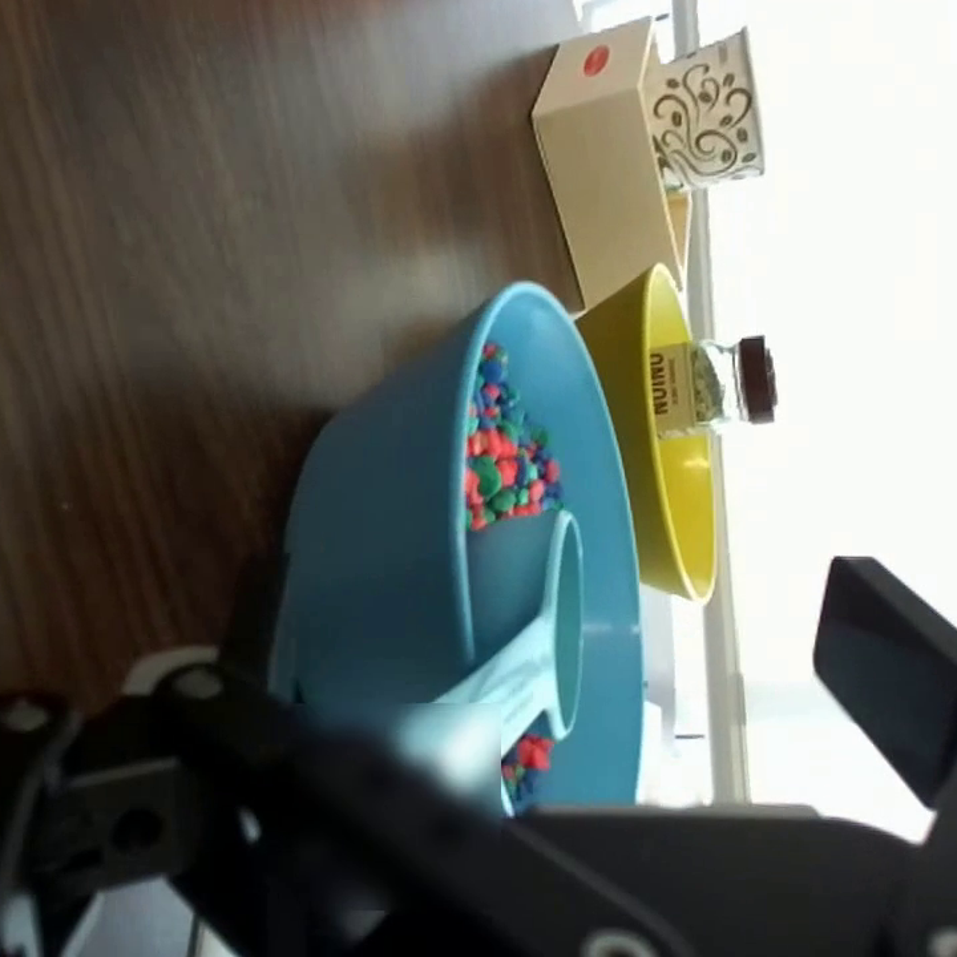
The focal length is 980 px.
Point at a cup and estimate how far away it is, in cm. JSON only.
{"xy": [702, 97], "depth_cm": 53.3}
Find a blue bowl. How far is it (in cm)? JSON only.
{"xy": [378, 646], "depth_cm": 22.4}
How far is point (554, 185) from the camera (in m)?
0.573
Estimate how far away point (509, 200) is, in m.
0.499
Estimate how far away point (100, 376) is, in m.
0.208
